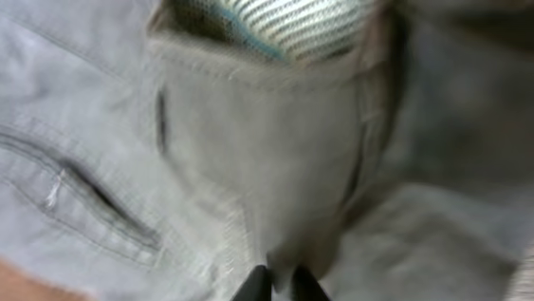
The gripper's vertical error to the grey cloth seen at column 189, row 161, expressed in its own frame, is 0.7 inches up.
The forward offset of the grey cloth from the gripper's fingertips along the gripper's pointing direction is 2.2 inches.
The lateral correction needed for the grey cloth is to the left.
